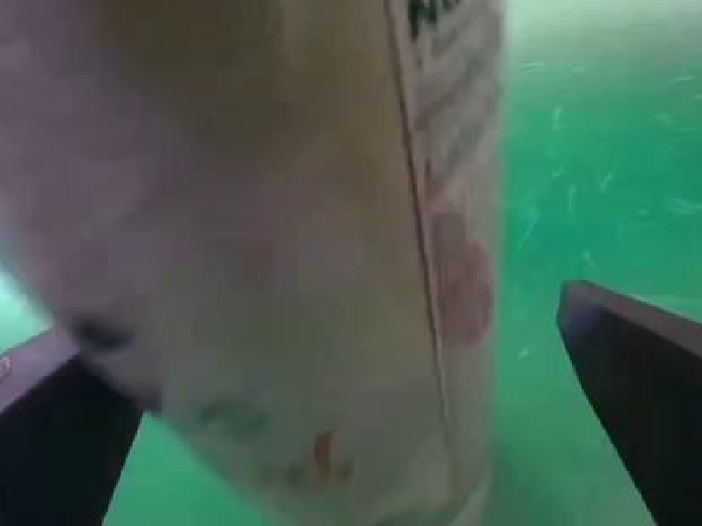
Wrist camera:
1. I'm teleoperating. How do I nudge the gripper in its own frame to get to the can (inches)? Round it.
1 inch left, 2 inches up and 2 inches back to get there.
